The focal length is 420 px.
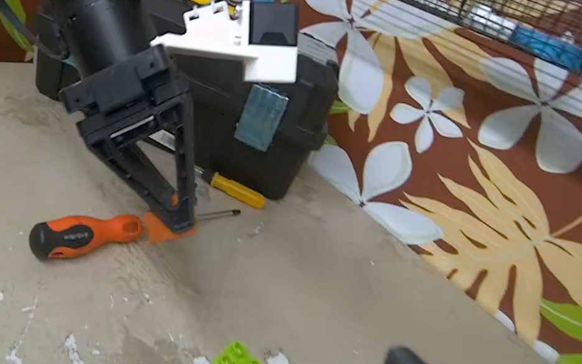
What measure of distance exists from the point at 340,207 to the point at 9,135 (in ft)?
1.533

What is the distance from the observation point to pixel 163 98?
0.749ft

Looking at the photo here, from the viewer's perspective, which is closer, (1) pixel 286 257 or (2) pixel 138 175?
(2) pixel 138 175

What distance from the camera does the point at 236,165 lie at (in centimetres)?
56.2

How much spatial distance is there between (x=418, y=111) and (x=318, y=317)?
1.121 feet

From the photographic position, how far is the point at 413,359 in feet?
0.328

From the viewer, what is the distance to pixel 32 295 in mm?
309

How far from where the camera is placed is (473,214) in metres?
0.649

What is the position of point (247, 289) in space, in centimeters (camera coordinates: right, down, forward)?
(-4.8, 10.0, 43.6)

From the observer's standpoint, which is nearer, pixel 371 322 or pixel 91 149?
pixel 91 149

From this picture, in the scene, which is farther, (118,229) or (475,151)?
(475,151)

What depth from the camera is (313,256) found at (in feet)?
1.754

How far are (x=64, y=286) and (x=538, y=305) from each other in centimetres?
56.6

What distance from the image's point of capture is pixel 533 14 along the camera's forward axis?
564 millimetres

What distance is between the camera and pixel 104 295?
344 mm

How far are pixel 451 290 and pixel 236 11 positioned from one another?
48.5 cm

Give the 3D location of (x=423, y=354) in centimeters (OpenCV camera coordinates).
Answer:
(12.3, 15.9, 49.0)
